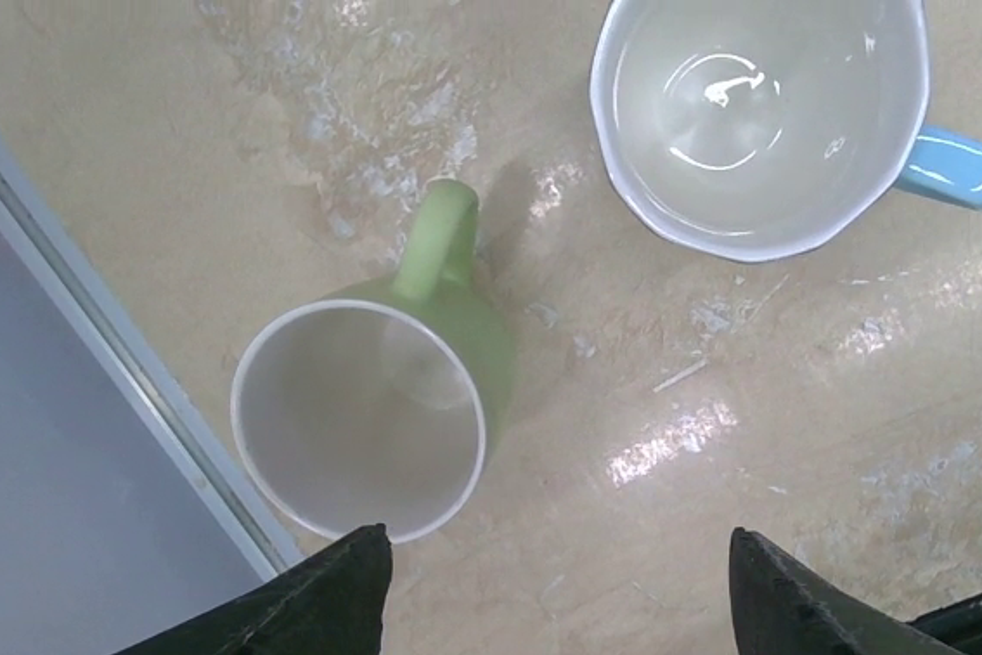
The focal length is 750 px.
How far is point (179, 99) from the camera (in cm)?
29.7
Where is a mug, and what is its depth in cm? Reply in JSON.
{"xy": [757, 94], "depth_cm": 27.7}
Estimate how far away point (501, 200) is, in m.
0.30
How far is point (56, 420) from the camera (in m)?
0.34
